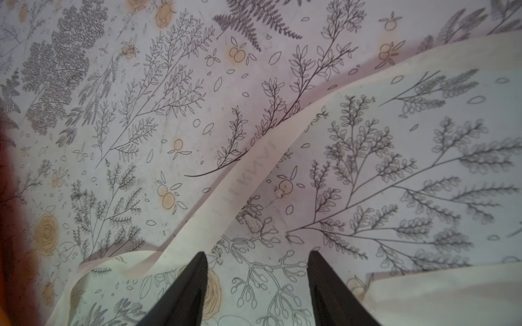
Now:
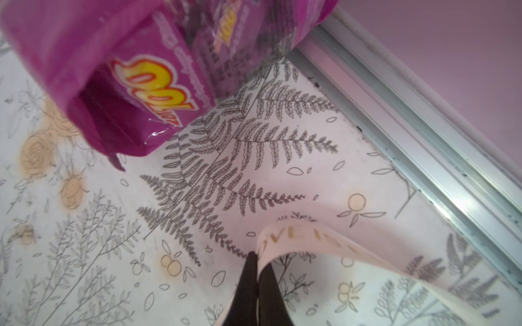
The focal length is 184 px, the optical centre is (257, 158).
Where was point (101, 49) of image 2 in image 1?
out of view
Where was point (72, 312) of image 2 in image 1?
[159, 100]
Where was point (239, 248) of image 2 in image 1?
[294, 31]
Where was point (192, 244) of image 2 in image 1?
[255, 36]
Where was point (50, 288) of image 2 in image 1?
[144, 86]
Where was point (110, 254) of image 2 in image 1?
[190, 54]
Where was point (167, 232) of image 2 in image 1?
[236, 30]
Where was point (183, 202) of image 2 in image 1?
[250, 5]
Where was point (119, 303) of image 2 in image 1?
[195, 89]
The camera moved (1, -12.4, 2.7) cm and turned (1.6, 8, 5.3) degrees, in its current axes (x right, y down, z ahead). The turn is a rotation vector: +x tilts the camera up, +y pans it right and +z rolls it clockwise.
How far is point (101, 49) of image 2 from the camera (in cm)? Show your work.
Match in image 1: out of view, so can't triangulate
Depth by eye ~ 5.0 cm
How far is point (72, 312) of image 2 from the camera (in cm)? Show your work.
Match in image 1: (159, 100)
Lens distortion: small, but non-square pixels can throw off triangulation
Depth by eye ~ 11.6 cm
